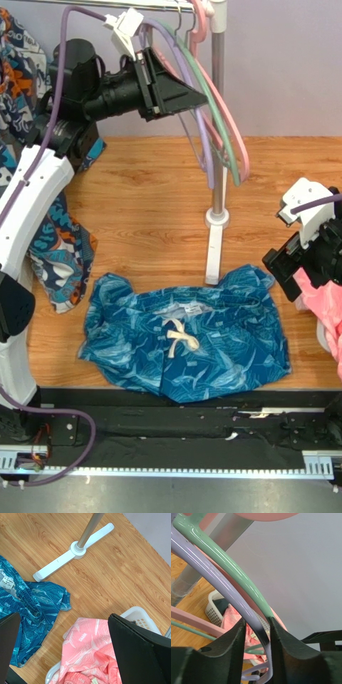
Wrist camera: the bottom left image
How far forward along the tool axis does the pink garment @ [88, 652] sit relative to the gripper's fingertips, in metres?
0.04 m
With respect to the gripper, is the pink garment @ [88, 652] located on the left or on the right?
Right
